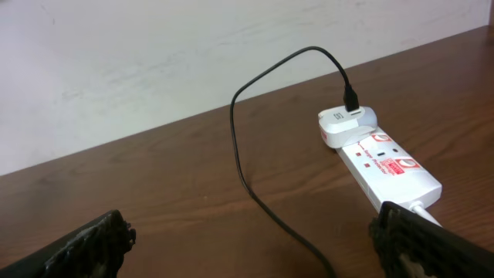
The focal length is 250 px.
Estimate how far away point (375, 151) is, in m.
0.302
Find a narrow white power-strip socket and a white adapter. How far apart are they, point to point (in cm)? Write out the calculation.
Narrow white power-strip socket: pixel (394, 178), depth ≈ 26.0 cm
White adapter: pixel (347, 127), depth ≈ 31.7 cm
Difference in the image plane ≈ 6.2 cm
Depth difference = 31.7 - 26.0 = 5.7 cm
Total distance = sqrt(difference in the image plane^2 + depth difference^2) = sqrt(6.2^2 + 5.7^2) = 8.4 cm
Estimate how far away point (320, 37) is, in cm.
54.9
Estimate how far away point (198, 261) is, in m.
0.277
